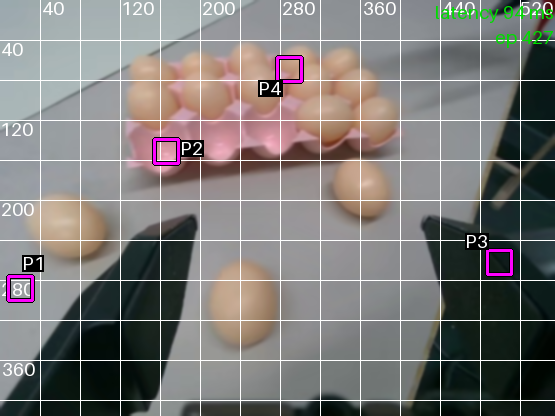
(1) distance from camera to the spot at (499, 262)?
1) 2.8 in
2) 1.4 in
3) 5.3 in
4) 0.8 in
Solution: 1)
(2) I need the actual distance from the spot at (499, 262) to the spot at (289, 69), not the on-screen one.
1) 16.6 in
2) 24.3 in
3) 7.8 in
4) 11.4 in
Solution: 4)
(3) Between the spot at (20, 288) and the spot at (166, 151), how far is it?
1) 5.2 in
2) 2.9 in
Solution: 1)
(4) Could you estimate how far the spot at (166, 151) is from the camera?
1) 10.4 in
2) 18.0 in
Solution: 1)
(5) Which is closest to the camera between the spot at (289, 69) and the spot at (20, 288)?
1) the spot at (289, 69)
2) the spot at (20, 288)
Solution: 2)
